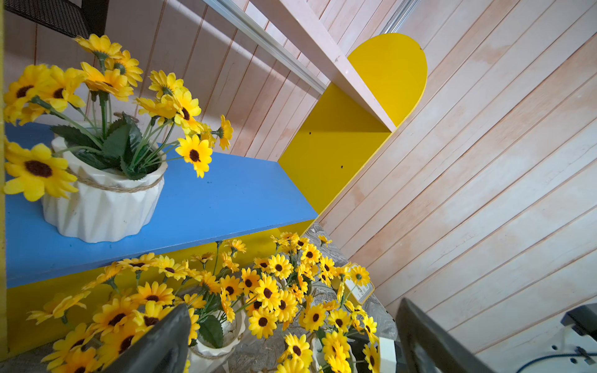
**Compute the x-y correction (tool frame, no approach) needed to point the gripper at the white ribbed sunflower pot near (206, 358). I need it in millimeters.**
107 left; 199 down

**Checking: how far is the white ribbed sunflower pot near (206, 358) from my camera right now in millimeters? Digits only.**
256

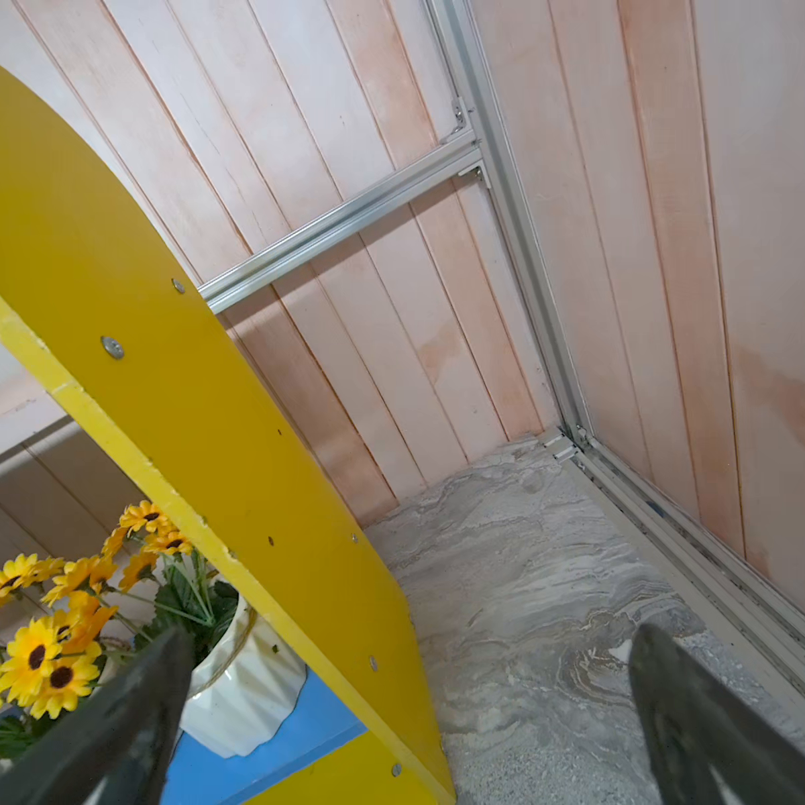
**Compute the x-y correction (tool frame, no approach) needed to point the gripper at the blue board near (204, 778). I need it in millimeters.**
153 left; 290 down

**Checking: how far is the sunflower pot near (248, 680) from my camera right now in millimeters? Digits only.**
307

